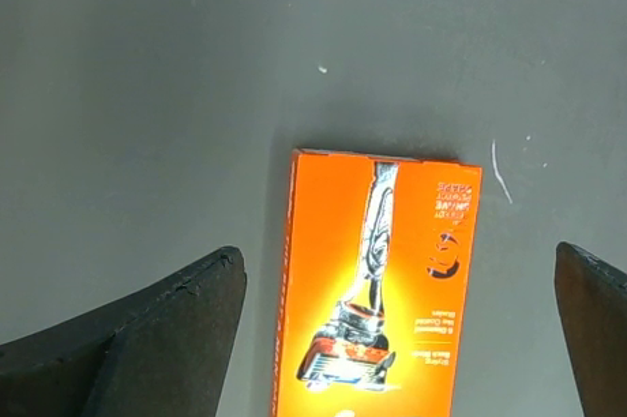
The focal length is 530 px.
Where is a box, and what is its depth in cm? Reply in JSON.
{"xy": [379, 226], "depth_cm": 27.4}
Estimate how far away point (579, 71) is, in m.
0.325
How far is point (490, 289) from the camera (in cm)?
33.0
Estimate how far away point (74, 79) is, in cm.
23.9
